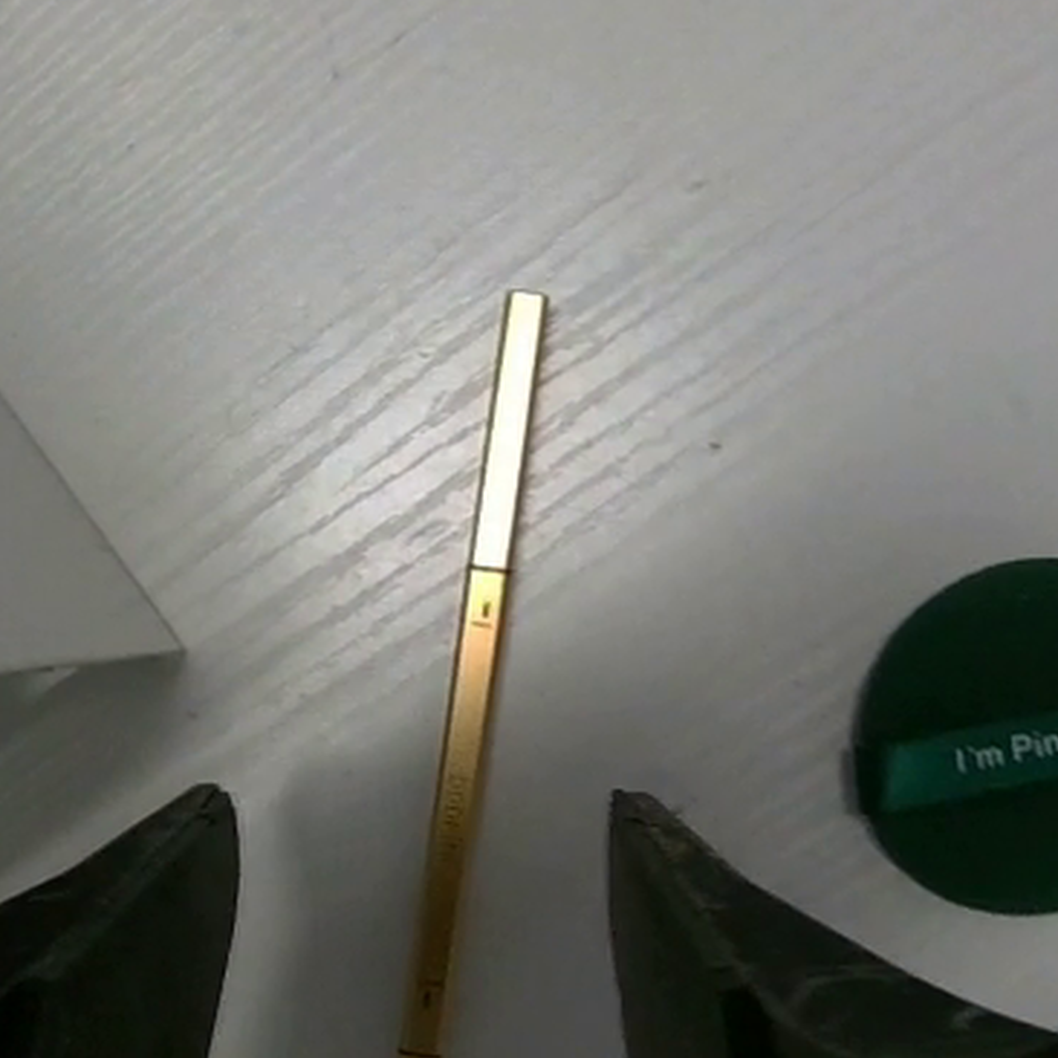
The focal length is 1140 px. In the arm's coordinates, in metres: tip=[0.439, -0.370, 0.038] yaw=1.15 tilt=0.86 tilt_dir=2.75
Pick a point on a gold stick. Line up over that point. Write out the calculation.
Gold stick: at (489, 562)
Going straight down, the gripper lands at: (431, 795)
Gap right in the picture ≈ 0.009 m
Gap up in the picture ≈ 0.035 m
Picture right, in the arm's axes = (cos(yaw), sin(yaw)) = (cos(1.15), sin(1.15)) = (0.408, 0.913)
Picture up, in the arm's axes = (-sin(yaw), cos(yaw)) = (-0.913, 0.408)
Move = gap right × picture right + gap up × picture up = 0.009 × (0.408, 0.913) + 0.035 × (-0.913, 0.408) = (-0.028, 0.022) m
Goal = tip + move = (0.439, -0.370) + (-0.028, 0.022) = (0.411, -0.348) m
Length of the move = √((-0.028)² + 0.022²) = 0.036 m
Lined up before the move (within 0.02 m)? 0.036 ≥ 0.02, so no
